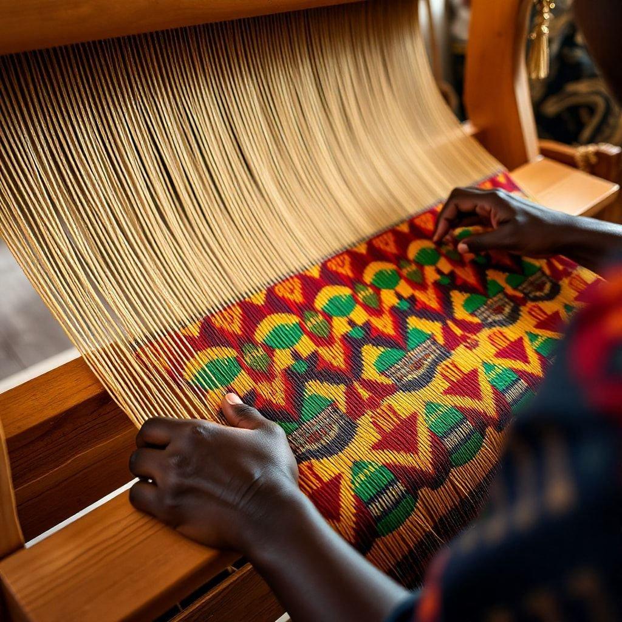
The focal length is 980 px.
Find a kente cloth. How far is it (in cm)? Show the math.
Position in the image: (389, 378)
Opposite edges: (206, 403), (594, 281)
Size in pixels = √((594 − 206)² + (403 − 281)²) = 407 px
Actual size ≈ 38.0 cm
Depth = focal length × actual size ÷ size in pixels = 980 × 38.0 ÷ 407 = 91.5 cm
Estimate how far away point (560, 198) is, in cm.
117.4
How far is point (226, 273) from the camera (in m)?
0.980
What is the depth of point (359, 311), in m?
0.978
